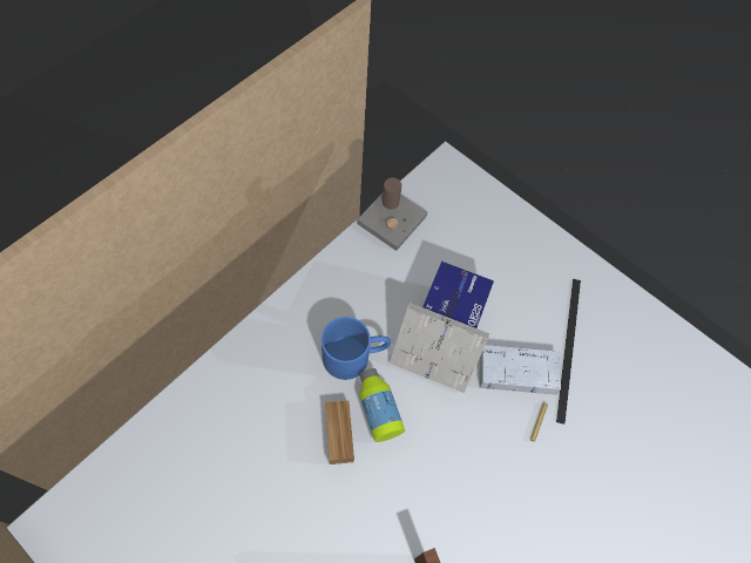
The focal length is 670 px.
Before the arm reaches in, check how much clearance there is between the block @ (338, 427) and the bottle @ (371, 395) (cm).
1.9
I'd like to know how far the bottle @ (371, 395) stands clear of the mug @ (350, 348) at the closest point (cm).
0.6
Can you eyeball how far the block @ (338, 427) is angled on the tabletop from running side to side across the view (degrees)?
84
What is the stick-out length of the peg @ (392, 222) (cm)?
0.8
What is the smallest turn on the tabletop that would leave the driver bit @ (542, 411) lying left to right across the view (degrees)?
65
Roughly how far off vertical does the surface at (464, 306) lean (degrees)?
90
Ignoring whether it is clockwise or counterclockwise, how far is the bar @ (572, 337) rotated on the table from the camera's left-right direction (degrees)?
77
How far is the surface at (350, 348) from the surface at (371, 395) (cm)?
11.4
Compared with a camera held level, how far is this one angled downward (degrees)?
63
